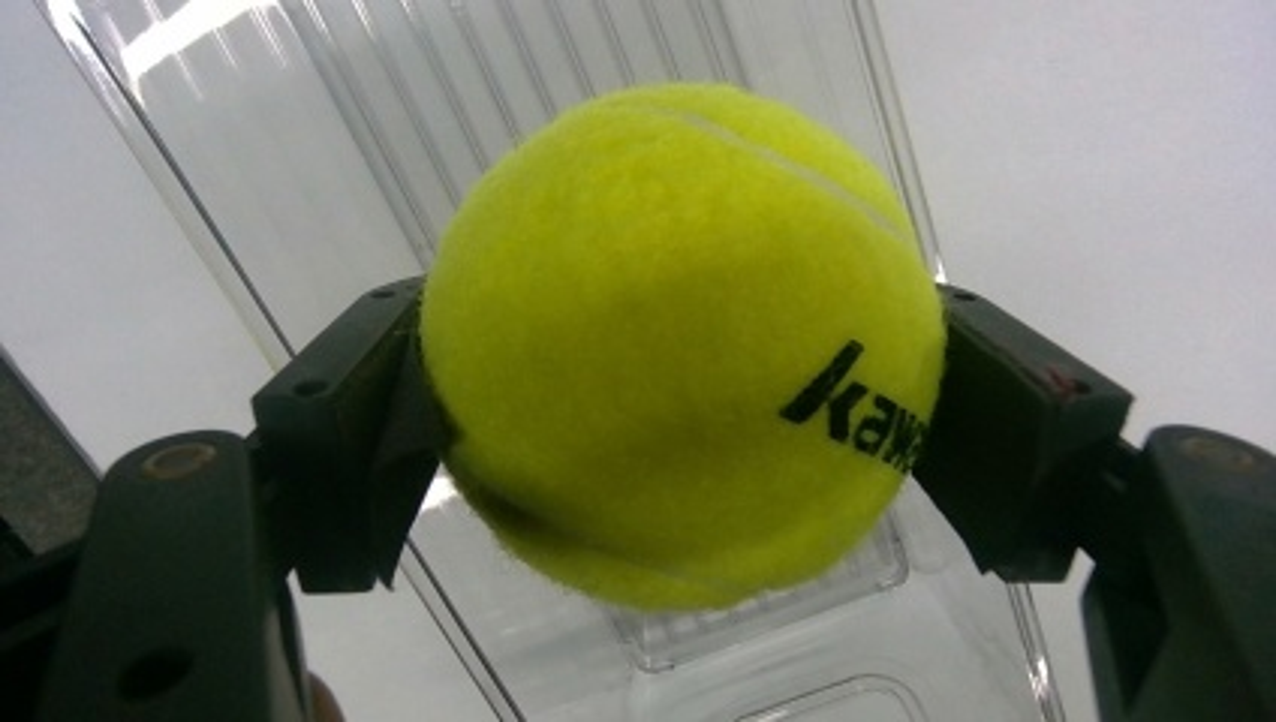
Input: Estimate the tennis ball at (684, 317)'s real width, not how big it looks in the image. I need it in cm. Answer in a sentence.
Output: The real width of the tennis ball at (684, 317) is roughly 5.0 cm.
